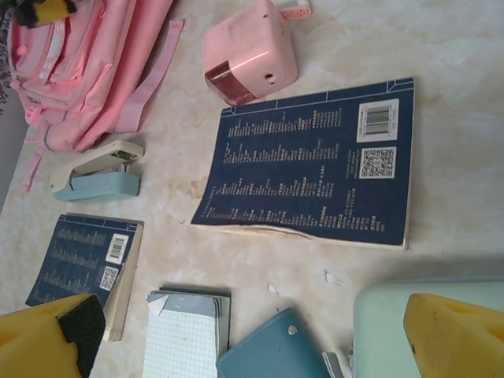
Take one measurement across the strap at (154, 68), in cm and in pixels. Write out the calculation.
True size ≈ 17.4 cm
Opposite edges: (123, 133), (178, 19)
Apparent size = √((178 − 123)² + (133 − 19)²) = 127 px
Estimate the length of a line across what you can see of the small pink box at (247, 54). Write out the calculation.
True size ≈ 8.8 cm
Opposite edges: (205, 76), (290, 34)
Apparent size = √((290 − 205)² + (76 − 34)²) = 95 px
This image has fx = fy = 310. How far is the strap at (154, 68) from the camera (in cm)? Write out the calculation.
Depth = focal length × true size / apparent size = 310 × 17.4 / 127 = 42.5 cm
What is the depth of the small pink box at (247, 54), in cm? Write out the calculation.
Depth = focal length × true size / apparent size = 310 × 8.8 / 95 = 28.7 cm
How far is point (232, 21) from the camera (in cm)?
28.4
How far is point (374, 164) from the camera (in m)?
0.228
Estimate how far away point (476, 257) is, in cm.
19.1
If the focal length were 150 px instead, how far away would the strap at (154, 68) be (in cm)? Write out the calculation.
Depth = focal length × true size / apparent size = 150 × 17.4 / 127 = 20.6 cm
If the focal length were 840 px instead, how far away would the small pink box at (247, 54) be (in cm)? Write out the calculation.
Depth = focal length × true size / apparent size = 840 × 8.8 / 95 = 77.8 cm
